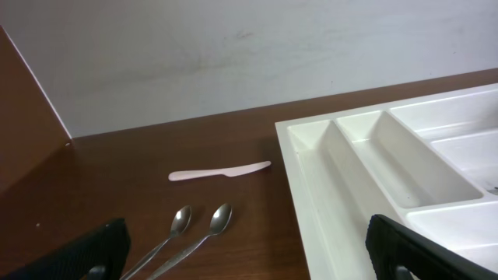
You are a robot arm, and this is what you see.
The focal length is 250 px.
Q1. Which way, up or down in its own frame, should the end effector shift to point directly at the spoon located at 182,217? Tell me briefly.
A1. It's down.

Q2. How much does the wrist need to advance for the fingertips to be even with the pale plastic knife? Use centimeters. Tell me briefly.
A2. 27.6 centimetres along the approach axis.

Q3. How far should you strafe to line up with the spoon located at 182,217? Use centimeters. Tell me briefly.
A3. 8.9 centimetres to the left, more or less.

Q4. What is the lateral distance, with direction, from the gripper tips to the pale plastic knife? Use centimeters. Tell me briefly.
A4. Should be 2.2 centimetres to the left.

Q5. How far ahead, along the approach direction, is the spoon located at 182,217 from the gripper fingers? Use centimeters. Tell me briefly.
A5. Roughly 18.4 centimetres.

